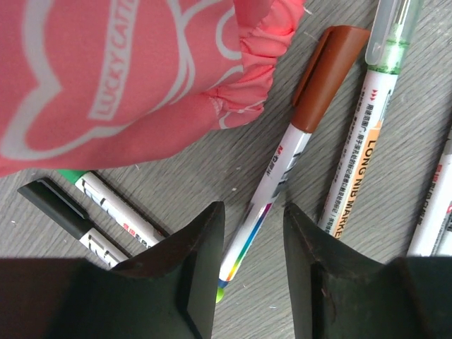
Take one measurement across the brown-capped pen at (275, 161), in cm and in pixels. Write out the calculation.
Real span ≈ 11.8 cm
Edge pixels: (224, 253), (351, 26)
Span in pixels = √((351 - 224)² + (253 - 26)²) = 260 px
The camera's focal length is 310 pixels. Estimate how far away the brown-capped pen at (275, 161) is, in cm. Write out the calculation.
Depth = focal length × real span / span in pixels = 310 × 11.8 / 260 = 14.1 cm
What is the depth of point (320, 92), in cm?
11.6
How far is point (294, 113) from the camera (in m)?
0.12
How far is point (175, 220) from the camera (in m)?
0.17
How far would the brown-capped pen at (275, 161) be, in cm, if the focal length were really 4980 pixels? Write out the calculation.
Depth = focal length × real span / span in pixels = 4980 × 11.8 / 260 = 226.0 cm
